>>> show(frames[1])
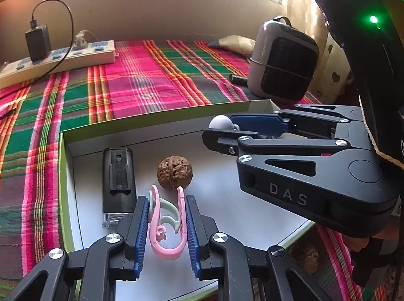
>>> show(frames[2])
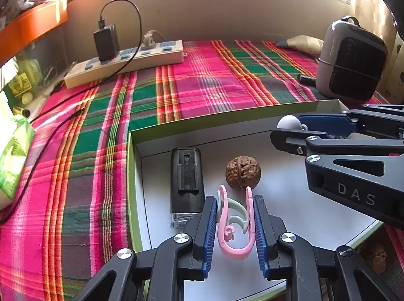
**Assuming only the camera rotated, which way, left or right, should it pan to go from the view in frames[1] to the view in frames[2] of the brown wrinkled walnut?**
Left.

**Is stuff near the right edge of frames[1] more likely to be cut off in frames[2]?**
Yes.

